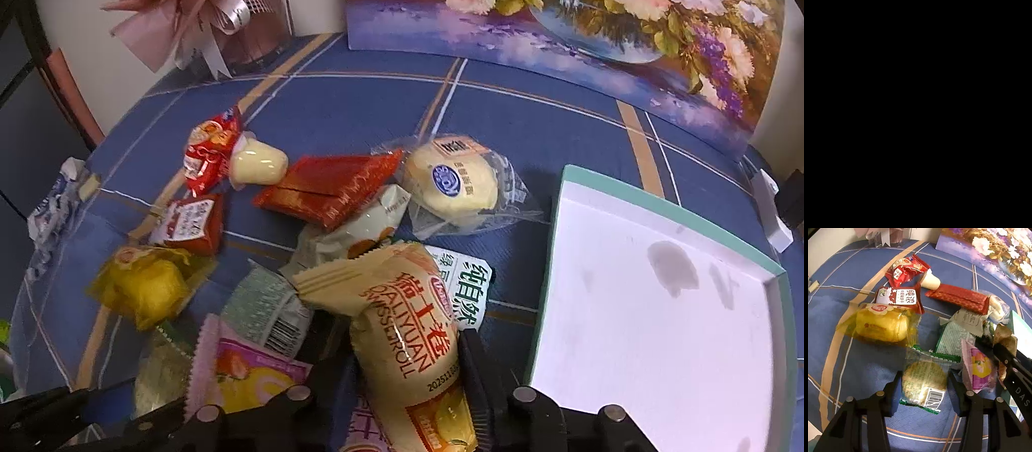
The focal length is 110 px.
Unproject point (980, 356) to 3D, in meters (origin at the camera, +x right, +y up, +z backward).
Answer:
(0.069, -0.018, -0.106)

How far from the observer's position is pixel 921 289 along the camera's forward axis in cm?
19.7

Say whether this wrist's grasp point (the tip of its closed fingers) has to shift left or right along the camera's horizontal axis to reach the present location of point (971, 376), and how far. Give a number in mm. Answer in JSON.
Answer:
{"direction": "right", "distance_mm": 49}

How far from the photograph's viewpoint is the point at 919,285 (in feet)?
0.549

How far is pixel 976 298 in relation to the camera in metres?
0.158

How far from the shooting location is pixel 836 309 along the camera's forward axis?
0.527 feet

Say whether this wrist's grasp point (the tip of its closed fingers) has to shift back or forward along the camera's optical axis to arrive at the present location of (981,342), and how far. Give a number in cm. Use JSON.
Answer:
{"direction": "forward", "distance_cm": 4.6}

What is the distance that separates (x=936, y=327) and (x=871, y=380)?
0.432ft

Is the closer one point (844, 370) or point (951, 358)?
point (951, 358)

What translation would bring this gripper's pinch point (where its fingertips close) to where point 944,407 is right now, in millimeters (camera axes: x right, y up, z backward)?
(31, -58, -5)

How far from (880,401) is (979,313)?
0.575 feet

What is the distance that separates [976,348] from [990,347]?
9.1 cm

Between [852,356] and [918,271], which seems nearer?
[852,356]

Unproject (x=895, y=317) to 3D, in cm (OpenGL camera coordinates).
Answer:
(-2.8, 2.6, -11.8)

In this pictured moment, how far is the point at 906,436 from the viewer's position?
109 mm

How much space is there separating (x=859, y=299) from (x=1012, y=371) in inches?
10.65

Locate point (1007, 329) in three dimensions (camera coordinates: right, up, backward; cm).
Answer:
(12.4, 1.7, -11.2)

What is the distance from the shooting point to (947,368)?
0.105 metres

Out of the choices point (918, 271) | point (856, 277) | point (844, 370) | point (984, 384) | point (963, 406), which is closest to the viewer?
point (963, 406)

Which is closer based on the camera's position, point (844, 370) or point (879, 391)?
point (879, 391)

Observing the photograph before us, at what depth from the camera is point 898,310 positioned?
12.6cm

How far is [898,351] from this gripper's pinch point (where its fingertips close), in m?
0.051

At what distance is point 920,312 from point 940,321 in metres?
0.039

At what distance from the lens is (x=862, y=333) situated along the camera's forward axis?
0.398ft

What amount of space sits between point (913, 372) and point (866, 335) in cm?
7.5

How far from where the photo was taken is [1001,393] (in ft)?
0.479

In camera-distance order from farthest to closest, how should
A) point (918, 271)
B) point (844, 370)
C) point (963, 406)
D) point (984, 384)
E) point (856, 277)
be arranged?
point (856, 277) → point (918, 271) → point (844, 370) → point (984, 384) → point (963, 406)
